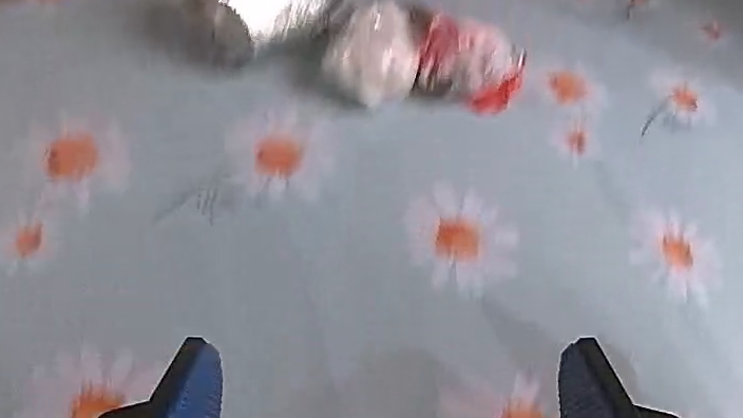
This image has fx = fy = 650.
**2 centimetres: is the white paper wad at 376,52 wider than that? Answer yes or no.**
yes

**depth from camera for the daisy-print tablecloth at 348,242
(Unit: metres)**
approximately 0.30 metres

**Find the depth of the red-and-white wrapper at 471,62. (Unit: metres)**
approximately 0.36 metres

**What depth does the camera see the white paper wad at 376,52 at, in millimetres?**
approximately 341 millimetres

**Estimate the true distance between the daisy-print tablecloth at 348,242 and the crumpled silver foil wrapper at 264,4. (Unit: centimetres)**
approximately 14 centimetres

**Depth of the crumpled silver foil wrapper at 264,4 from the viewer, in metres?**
approximately 0.33 metres

